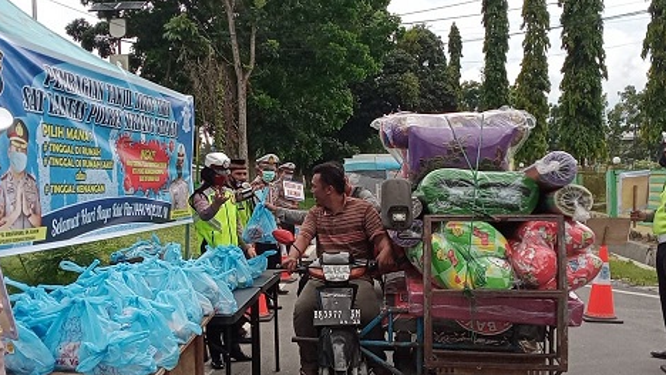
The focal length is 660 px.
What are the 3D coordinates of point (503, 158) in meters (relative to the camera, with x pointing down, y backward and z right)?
(-0.22, -5.17, 1.30)

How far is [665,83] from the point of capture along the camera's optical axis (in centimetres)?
2256

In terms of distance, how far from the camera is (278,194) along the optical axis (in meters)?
9.02

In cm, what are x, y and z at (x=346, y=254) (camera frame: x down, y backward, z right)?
(46, -456, 9)

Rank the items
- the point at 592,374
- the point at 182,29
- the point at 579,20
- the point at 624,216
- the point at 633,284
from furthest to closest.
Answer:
the point at 579,20 > the point at 182,29 > the point at 633,284 > the point at 624,216 > the point at 592,374

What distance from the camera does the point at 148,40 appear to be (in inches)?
930

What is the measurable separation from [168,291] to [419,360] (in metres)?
1.97

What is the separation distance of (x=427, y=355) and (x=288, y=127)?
20235mm

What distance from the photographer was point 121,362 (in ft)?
9.01

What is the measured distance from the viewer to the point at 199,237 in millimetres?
6881

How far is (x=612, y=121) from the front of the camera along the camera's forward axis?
6015 centimetres

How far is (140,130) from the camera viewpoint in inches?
229

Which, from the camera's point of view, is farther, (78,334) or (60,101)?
(60,101)

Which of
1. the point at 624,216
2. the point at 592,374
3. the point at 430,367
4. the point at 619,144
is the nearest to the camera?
the point at 430,367

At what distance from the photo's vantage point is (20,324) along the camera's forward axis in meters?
2.82

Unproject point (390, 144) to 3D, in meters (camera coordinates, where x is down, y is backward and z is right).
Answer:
(-0.35, -5.44, 0.47)

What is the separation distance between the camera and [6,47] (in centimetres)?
399

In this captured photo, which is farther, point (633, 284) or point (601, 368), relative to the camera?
point (633, 284)

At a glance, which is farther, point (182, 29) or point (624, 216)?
point (182, 29)

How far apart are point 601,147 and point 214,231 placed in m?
27.1

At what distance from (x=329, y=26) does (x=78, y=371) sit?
771 inches

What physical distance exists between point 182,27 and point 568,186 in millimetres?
15844

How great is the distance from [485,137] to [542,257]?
1.08 meters
